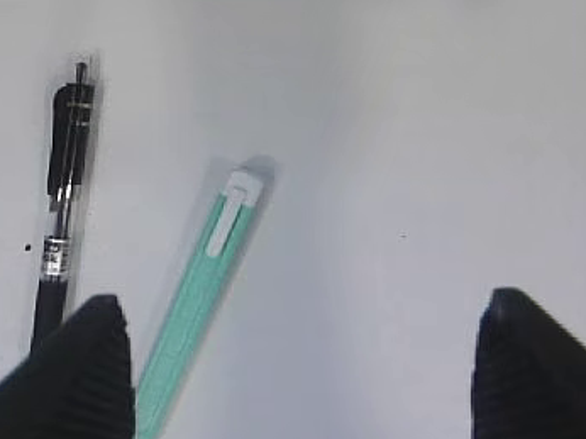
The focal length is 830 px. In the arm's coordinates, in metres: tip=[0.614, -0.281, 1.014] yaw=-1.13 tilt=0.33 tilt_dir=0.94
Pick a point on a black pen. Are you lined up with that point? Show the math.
Black pen: pixel (73, 102)
Spot straight below the gripper: (374, 132)
Offset right in the picture ≈ -0.125 m
Offset up in the picture ≈ 0.011 m
Picture right, in the arm's axes = (cos(yaw), sin(yaw)) = (cos(-1.13), sin(-1.13)) = (0.427, -0.904)
Picture up, in the arm's axes = (-sin(yaw), cos(yaw)) = (0.904, 0.427)
Move = offset right · picture right + offset up · picture up = -0.125 · (0.427, -0.904) + 0.011 · (0.904, 0.427) = (-0.043, 0.118) m
Goal = tip + move = (0.614, -0.281) + (-0.043, 0.118) = (0.571, -0.163) m
Distance to move = √((-0.043)² + 0.118²) = 0.126 m
Lined up (within 0.02 m)? 0.126 ≥ 0.02, so no
